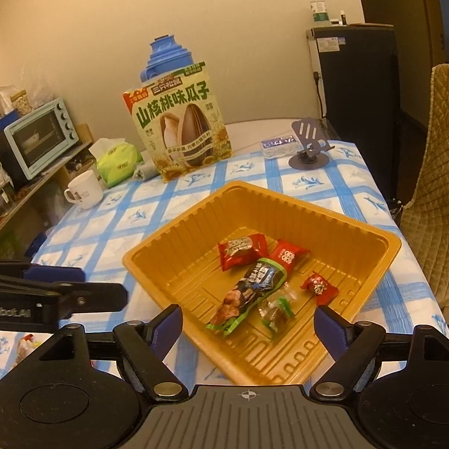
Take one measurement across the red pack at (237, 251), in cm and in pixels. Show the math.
True size ≈ 6.4 cm
Endpoints: (219, 257), (266, 244)
Size in the image = √((266 − 219)² + (257 − 244)²) = 49 px
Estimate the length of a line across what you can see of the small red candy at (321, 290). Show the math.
True size ≈ 3.7 cm
Endpoints: (307, 278), (331, 300)
Size in the image = √((331 − 307)² + (300 − 278)²) = 33 px
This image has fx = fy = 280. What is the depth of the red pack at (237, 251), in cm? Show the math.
Depth = focal length × true size / size in the image = 280 × 6.4 / 49 = 36.6 cm
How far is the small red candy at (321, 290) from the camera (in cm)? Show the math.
Depth = focal length × true size / size in the image = 280 × 3.7 / 33 = 31.4 cm
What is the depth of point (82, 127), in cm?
123.7
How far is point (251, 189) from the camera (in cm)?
39.6
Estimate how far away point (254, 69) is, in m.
1.056
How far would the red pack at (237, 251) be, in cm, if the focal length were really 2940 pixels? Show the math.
Depth = focal length × true size / size in the image = 2940 × 6.4 / 49 = 384.0 cm
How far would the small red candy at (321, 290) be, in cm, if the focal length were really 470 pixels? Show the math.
Depth = focal length × true size / size in the image = 470 × 3.7 / 33 = 52.7 cm
